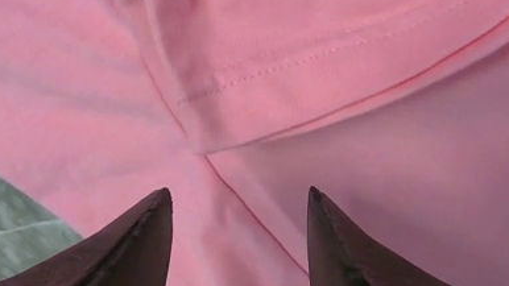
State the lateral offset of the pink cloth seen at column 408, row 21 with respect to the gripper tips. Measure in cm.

Approximately 5.1 cm right.

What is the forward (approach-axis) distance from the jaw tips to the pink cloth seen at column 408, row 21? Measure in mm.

Still 45 mm.

